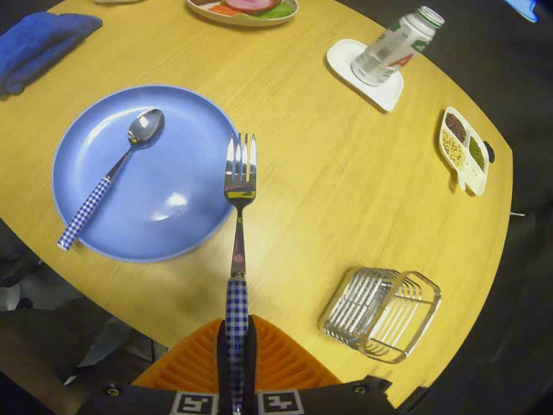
real distance the spot at pixel (213,352) to the spot at pixel (135,165) (cm) = 24
real distance the spot at pixel (139,313) to the spot at pixel (62,160) (cm) = 21
real distance the spot at pixel (72,275) to the spot at pixel (377,143) (cm) = 46
closest between the spot at pixel (62,160) and the spot at pixel (377,143) = spot at pixel (62,160)
camera proximity the spot at pixel (213,352) vs the spot at pixel (139,313) = spot at pixel (213,352)
the spot at pixel (135,165) depth estimate (cm) = 26
the spot at pixel (72,275) depth value (cm) = 23
depth to the spot at pixel (113,170) (cm) = 24
